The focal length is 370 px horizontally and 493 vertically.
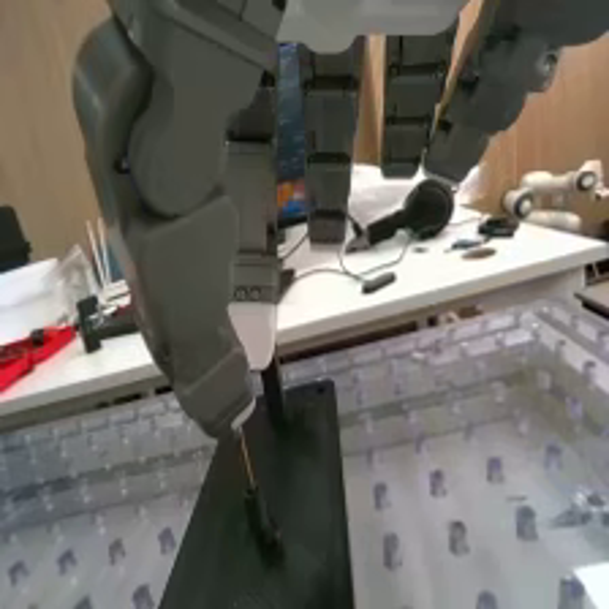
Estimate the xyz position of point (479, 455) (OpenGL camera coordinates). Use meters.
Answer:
(0.079, -0.053, -0.170)

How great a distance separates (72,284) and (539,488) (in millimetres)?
1133

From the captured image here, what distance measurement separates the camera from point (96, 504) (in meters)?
0.21

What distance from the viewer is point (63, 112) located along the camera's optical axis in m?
2.57

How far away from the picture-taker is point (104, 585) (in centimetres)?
15.7

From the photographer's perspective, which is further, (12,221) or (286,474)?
(12,221)

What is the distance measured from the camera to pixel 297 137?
0.87 meters

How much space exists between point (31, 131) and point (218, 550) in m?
3.24

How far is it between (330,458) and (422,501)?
1.72 inches

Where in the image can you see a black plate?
(292,504)

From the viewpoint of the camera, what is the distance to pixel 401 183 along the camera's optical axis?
951mm

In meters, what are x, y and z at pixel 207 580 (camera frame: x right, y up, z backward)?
(-0.037, -0.076, -0.135)

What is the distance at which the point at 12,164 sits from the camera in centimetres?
260.2

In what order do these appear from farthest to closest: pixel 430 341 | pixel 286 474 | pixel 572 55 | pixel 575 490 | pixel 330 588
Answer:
pixel 572 55 → pixel 430 341 → pixel 286 474 → pixel 575 490 → pixel 330 588

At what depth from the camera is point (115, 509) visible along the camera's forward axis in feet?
0.65

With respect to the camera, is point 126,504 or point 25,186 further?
point 25,186

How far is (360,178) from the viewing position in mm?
948

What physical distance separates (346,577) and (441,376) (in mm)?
135
